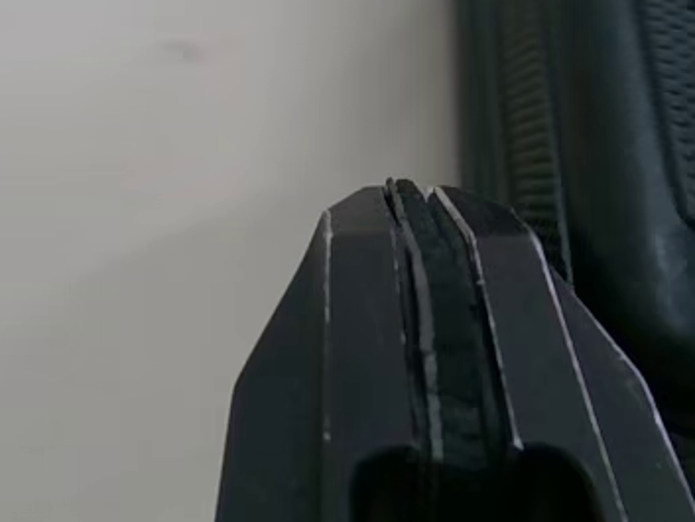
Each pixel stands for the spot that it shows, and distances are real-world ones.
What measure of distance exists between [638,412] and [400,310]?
2.0 cm

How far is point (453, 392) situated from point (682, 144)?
0.047m

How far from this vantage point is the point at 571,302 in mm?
66

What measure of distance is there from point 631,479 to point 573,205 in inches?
1.68

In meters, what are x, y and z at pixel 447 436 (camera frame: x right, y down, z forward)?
(0.007, 0.013, 0.057)

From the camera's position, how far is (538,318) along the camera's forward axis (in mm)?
64

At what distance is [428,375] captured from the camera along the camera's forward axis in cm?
6.1

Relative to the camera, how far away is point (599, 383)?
0.061 m

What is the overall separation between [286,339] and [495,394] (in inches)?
0.70

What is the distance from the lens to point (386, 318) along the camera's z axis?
6.4cm

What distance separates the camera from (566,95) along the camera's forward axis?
10.0 centimetres

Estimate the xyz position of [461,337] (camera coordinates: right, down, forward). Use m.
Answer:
(0.009, 0.006, 0.063)

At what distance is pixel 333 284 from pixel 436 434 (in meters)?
0.016

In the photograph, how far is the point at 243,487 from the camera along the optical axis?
56 millimetres

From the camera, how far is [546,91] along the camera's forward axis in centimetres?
10.5

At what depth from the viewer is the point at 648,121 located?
0.089 meters

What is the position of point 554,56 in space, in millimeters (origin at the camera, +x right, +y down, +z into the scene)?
(28, -28, 105)
